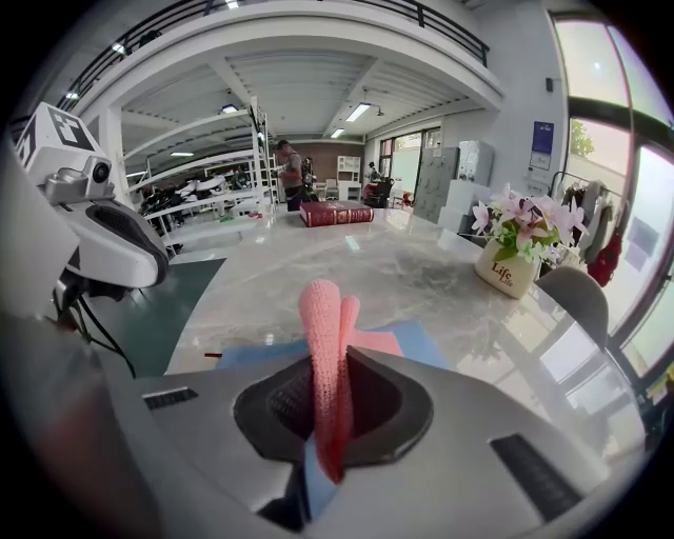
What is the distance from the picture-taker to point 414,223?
0.538 meters

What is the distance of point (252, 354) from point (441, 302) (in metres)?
0.249

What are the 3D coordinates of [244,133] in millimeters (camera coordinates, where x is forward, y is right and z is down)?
(3647, -2983, -4269)

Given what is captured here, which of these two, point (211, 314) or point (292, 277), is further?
point (292, 277)

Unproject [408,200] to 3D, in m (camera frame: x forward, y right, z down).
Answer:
(3.912, 1.850, -1.841)

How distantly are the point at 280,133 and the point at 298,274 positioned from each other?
6.669 m

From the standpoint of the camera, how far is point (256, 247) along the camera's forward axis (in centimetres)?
34.3

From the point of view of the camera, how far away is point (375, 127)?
4.118m

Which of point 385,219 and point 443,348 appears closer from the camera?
point 443,348

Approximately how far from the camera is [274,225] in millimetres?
484

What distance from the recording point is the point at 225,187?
163.3 centimetres

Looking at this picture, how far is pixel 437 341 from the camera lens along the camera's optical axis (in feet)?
0.504

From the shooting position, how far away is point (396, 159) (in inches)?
168.82

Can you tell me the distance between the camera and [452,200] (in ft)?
7.378

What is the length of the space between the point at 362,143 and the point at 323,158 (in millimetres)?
1468

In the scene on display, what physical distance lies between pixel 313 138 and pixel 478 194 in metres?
5.402

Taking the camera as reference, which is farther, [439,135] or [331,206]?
[439,135]

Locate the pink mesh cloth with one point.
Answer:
[322,315]
